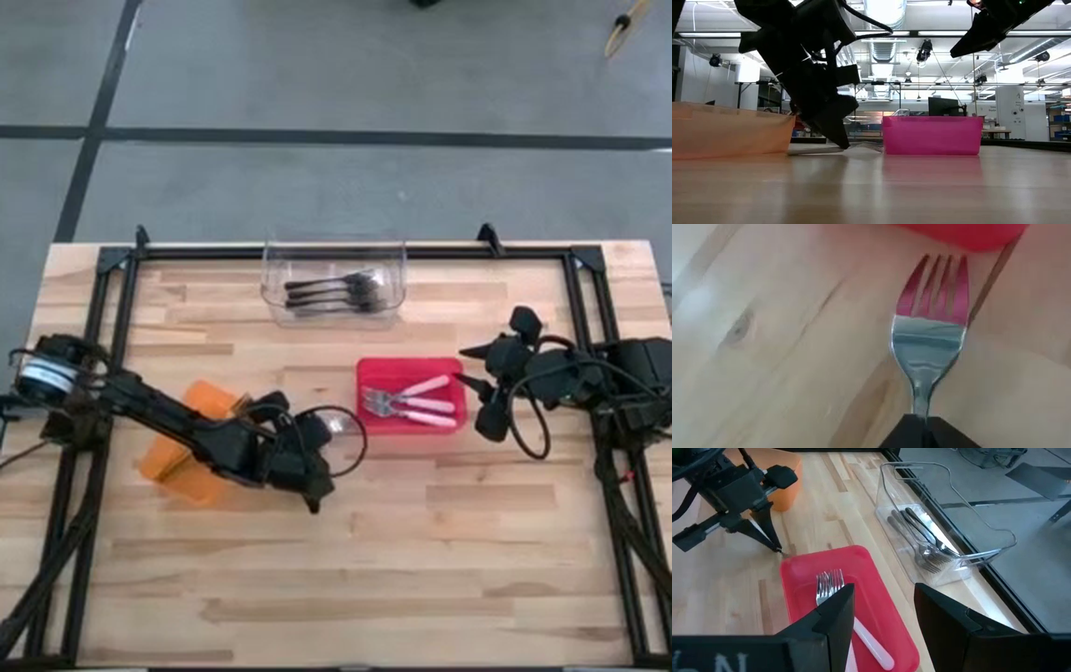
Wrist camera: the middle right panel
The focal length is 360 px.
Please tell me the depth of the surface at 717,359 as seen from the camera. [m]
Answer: I'd say 0.146 metres.
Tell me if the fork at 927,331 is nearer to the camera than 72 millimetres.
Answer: No
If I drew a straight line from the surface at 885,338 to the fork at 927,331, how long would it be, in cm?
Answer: The distance is about 1.6 centimetres.
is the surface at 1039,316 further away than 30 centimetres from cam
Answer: No
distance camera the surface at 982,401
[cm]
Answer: Depth: 11.4 centimetres.
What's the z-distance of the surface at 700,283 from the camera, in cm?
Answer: Estimated at 16.4 centimetres.
